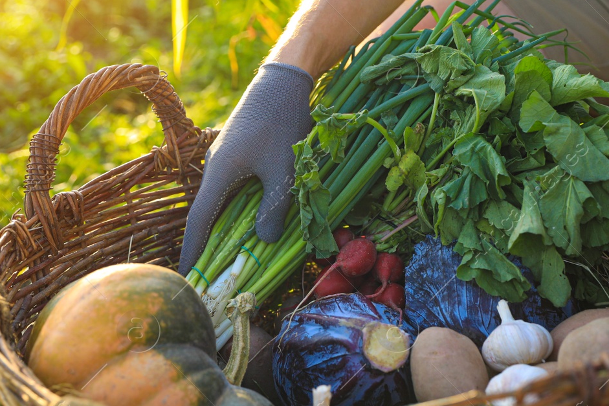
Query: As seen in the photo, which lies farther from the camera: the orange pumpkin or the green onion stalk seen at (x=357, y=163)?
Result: The green onion stalk is more distant.
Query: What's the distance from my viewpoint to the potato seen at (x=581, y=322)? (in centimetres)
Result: The potato seen at (x=581, y=322) sits about 69 cm away.
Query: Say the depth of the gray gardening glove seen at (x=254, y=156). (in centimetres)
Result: About 77 cm.
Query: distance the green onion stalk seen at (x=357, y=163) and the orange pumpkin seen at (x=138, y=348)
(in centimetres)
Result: It comes to 24 cm.
